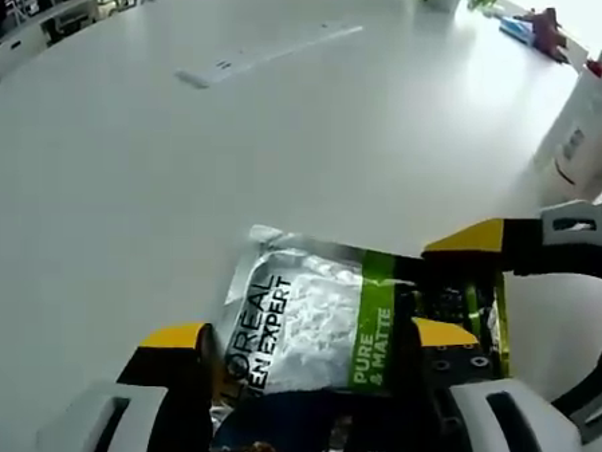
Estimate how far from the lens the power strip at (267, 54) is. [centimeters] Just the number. 28
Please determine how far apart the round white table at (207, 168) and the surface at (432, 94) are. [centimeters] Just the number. 24
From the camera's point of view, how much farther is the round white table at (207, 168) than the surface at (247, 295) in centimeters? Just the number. 5
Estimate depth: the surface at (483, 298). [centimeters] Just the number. 13
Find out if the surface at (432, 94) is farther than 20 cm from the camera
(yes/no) Yes.
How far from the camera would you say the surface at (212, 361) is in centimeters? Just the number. 10
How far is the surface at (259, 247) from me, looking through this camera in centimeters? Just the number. 15
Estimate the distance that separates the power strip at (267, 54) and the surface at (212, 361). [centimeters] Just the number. 31
